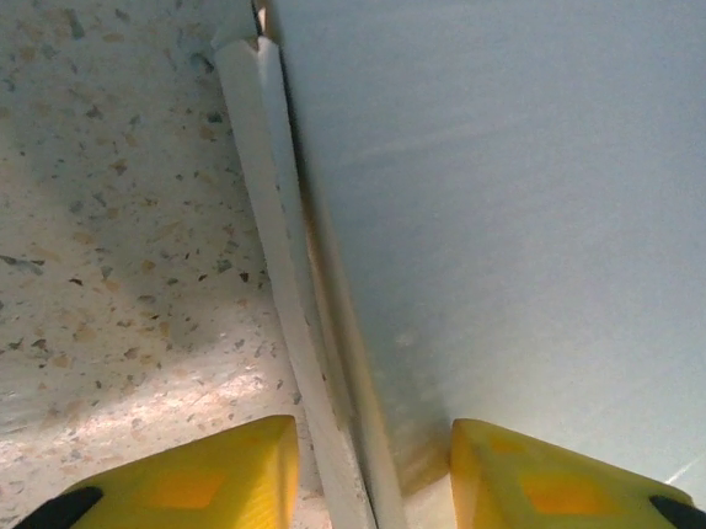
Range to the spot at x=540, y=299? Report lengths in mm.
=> Around 115 mm.
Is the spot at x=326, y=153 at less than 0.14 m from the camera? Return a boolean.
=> true
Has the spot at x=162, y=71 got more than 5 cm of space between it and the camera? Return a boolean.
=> true
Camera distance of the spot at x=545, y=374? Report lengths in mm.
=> I'd say 120 mm.
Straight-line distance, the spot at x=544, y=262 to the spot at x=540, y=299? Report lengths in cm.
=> About 1 cm apart.
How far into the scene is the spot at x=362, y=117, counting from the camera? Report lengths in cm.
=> The camera is 9 cm from the spot at x=362, y=117.
